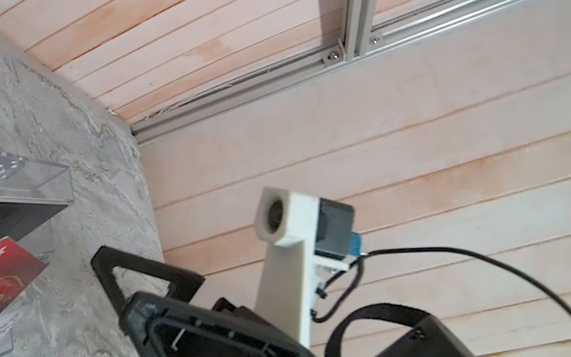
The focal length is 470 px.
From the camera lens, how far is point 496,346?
0.789 metres

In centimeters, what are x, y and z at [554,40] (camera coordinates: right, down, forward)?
(35.6, -18.8, 83.1)

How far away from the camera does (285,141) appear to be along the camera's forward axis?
0.830m

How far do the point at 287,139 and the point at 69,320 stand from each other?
0.505 metres

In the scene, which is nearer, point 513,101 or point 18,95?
point 18,95

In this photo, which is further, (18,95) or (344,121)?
(344,121)

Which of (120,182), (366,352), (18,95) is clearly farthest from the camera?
(366,352)

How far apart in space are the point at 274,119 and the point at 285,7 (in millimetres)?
208

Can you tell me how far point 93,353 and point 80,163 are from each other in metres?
0.201

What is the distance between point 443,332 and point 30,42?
0.464 meters

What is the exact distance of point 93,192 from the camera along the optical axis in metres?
0.530

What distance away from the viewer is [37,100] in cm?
44.5

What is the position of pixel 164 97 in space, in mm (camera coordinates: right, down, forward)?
(-203, -128, 775)

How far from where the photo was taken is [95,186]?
53.9cm

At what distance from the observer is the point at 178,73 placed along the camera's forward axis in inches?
28.07

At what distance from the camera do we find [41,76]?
46.5 cm

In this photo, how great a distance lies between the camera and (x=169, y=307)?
21.1 cm

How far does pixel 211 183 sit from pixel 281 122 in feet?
0.500

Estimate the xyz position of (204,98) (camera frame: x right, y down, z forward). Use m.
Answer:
(-0.141, -0.130, 0.817)

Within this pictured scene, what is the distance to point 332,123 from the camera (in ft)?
2.721

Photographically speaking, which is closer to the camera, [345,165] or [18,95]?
[18,95]

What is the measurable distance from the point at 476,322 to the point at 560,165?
9.20 inches

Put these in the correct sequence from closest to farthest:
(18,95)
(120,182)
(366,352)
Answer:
(18,95) < (120,182) < (366,352)
